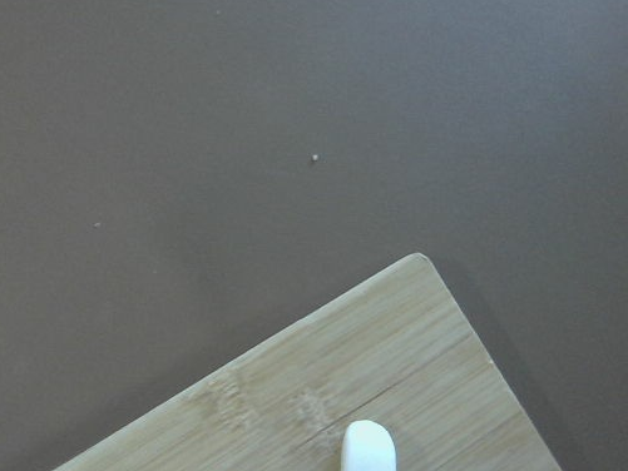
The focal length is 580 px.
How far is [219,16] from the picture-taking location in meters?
0.227

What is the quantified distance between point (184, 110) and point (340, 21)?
0.239ft

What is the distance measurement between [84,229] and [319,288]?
0.088 meters

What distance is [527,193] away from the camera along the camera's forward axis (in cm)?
23.4

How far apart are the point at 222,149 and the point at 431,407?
119 millimetres

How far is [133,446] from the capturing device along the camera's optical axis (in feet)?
0.612

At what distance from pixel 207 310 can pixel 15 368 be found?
0.069 metres

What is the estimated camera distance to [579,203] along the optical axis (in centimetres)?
23.7

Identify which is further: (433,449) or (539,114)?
(539,114)

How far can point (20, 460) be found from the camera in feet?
0.641

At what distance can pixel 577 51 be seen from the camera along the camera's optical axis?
246 millimetres

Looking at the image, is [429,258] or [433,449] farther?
[429,258]

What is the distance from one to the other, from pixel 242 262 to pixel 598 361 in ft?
0.462

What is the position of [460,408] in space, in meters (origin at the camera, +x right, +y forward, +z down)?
(0.049, 0.201, 0.058)

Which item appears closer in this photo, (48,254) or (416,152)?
(48,254)

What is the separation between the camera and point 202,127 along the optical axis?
0.722 ft

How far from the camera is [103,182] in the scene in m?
0.212

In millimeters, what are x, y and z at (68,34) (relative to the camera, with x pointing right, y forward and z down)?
(-94, 218, -77)

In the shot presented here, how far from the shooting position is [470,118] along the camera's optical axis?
0.236 m

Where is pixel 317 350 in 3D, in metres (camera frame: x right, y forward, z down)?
(0.001, 0.198, 0.039)

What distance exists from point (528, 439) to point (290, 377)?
84 mm
